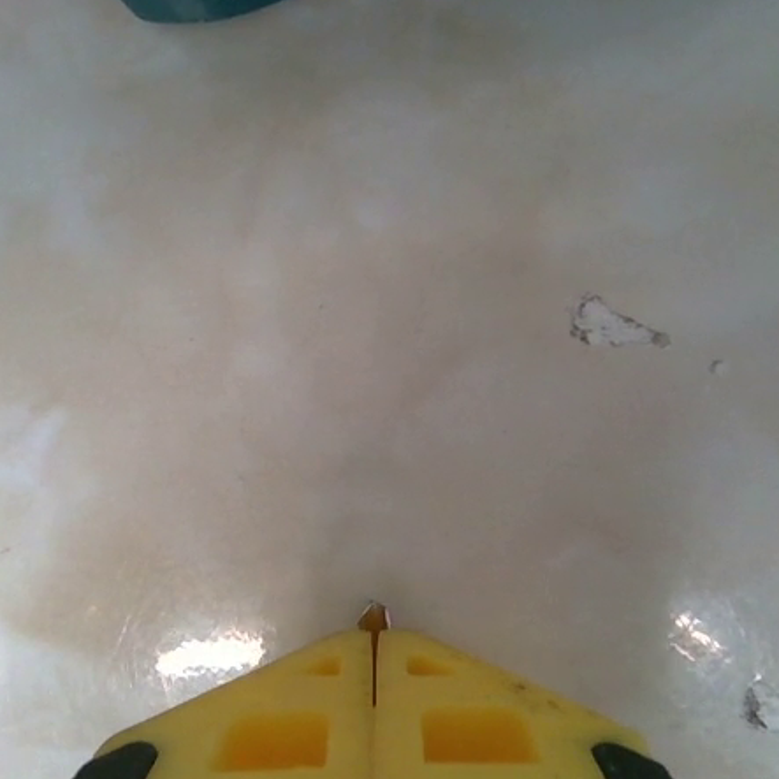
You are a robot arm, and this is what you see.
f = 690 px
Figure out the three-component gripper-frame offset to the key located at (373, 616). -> Left by 0.1 cm; up by 0.6 cm; forward by 0.4 cm
